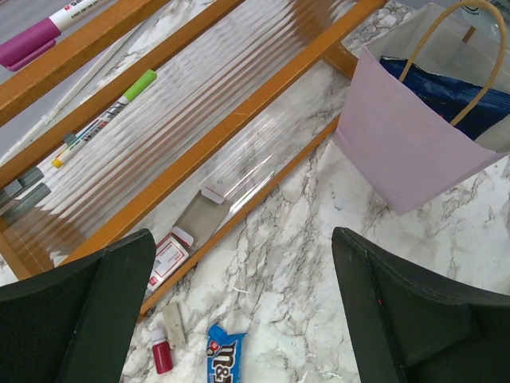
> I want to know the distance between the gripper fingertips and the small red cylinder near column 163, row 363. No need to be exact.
32 centimeters
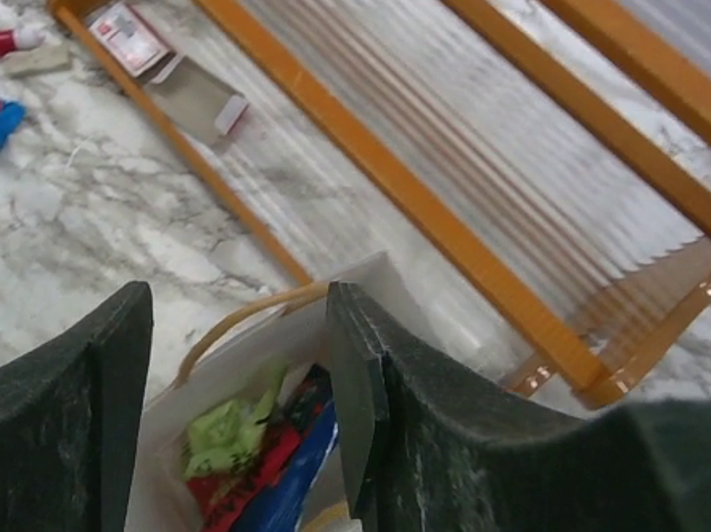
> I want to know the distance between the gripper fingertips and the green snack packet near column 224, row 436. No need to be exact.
26 centimeters
